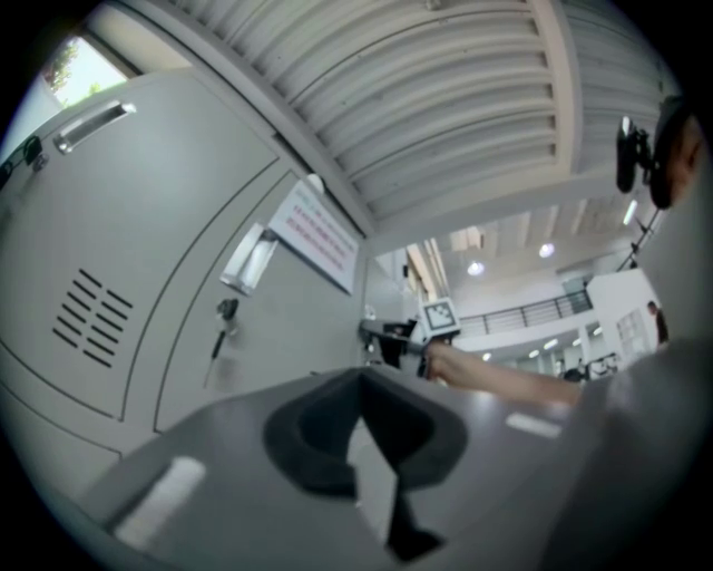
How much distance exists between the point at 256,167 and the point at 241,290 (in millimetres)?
199

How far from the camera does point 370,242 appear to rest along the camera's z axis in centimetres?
151.1

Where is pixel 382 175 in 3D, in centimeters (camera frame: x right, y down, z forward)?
(20.3, -90.3, 122.2)

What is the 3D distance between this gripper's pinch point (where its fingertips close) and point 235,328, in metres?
0.151

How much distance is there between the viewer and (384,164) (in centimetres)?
112.6

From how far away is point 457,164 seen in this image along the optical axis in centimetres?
103.2

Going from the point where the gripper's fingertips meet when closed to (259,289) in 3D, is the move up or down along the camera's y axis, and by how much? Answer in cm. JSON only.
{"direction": "up", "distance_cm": 4.9}

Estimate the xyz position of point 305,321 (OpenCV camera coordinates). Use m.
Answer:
(-0.079, 0.055, 0.246)

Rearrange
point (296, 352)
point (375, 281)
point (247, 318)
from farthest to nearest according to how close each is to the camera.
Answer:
point (375, 281) → point (296, 352) → point (247, 318)

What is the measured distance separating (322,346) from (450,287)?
6872 millimetres

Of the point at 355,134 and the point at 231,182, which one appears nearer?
the point at 231,182

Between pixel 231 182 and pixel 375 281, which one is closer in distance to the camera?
pixel 231 182

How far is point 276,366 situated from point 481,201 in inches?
59.77

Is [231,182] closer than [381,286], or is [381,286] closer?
[231,182]

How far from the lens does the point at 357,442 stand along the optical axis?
0.262 metres

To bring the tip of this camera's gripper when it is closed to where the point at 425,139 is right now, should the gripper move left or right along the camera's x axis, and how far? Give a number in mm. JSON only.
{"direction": "right", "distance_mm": 472}

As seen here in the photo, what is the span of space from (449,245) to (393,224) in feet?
12.968

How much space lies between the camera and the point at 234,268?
16.9 cm

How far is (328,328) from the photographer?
0.928 feet

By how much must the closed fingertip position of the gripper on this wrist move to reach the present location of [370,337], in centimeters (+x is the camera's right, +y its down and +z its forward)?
(2.1, 6.6, 26.8)

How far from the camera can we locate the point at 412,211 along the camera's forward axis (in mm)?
1368

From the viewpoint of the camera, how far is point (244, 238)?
7.30 inches

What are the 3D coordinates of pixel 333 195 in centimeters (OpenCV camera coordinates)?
(-19.4, -72.7, 124.8)

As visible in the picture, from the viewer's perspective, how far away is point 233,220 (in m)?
0.175

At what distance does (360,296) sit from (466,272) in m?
6.229

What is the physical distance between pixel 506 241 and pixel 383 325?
5.697 metres

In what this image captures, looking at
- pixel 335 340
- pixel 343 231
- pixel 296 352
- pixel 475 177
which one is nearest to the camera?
pixel 296 352
